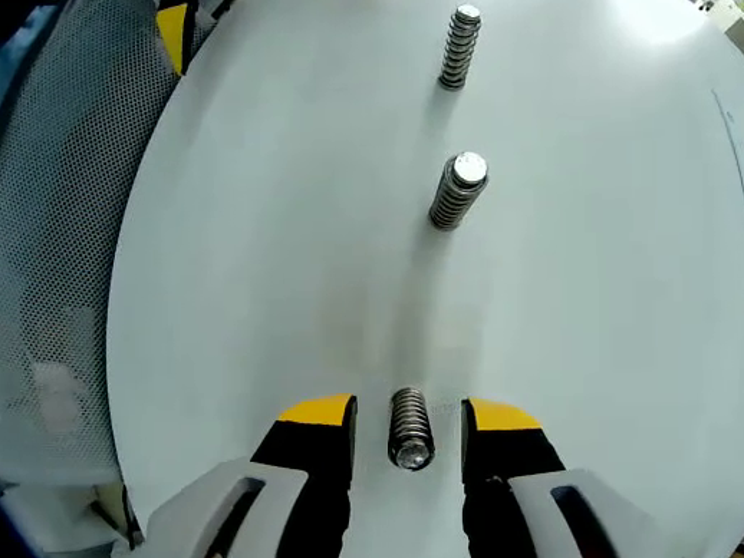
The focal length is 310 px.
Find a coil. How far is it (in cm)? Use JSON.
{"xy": [463, 181], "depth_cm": 9.8}
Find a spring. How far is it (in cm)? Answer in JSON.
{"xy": [466, 20], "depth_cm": 11.4}
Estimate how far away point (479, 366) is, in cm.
14.1
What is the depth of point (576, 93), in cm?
17.0
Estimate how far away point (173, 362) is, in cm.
13.6
